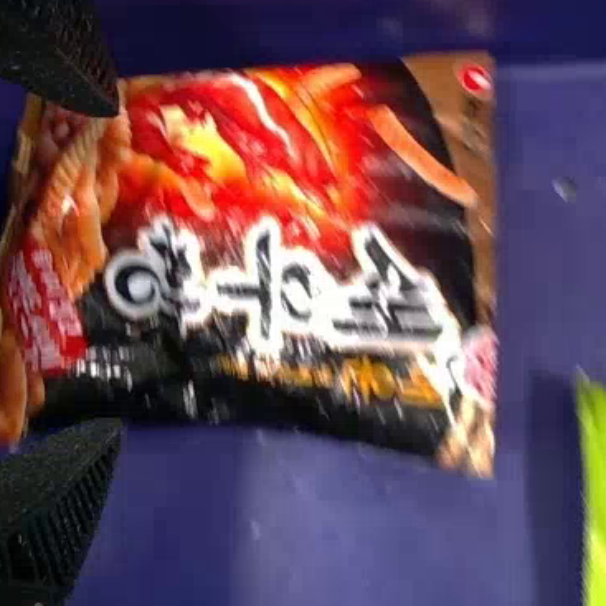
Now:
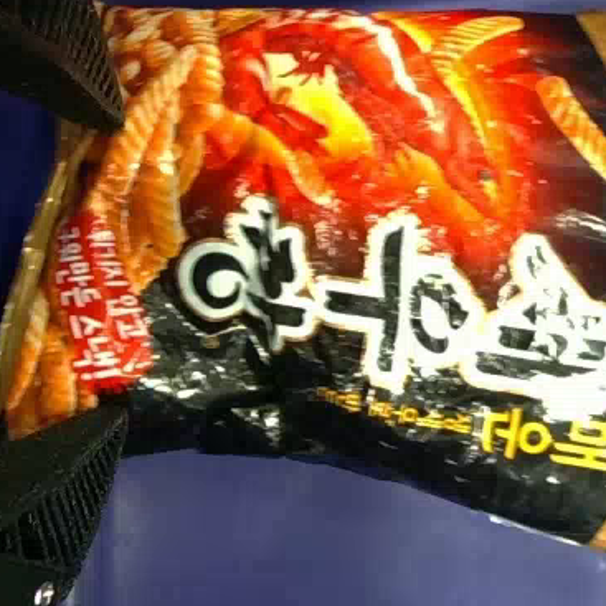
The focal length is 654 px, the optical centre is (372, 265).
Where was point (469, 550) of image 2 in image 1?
[320, 521]
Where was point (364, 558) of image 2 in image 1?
[236, 521]
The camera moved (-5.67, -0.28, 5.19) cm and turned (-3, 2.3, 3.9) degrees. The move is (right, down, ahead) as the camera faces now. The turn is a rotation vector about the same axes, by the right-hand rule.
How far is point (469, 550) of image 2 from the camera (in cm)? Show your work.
In image 1: (320, 521)
Lens distortion: small
Without the rotation = (320, 521) rotated by (3, -2.3, -3.9) degrees = (311, 487)
Parallax in x = 311 - 469 = -158 px
Pixels from centre = 311 - 372 = -61 px
Depth = (focal length * move right - pixels from centre * move ahead) / parallax = (654 * (-5.67) - (-61) * 5.19) / (-158) = (-3708.18 - (-316.59)) / (-158) = -3391.59 / (-158) = 21.5 cm
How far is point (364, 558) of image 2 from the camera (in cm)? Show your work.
In image 1: (236, 521)
Lens distortion: small
Without the rotation = (236, 521) rotated by (3, -2.3, -3.9) degrees = (228, 494)
Parallax in x = 228 - 364 = -136 px
Pixels from centre = 228 - 372 = -144 px
Depth = (focal length * move right - pixels from centre * move ahead) / parallax = (654 * (-5.67) - (-144) * 5.19) / (-136) = (-3708.18 - (-747.36)) / (-136) = -2960.82 / (-136) = 21.8 cm
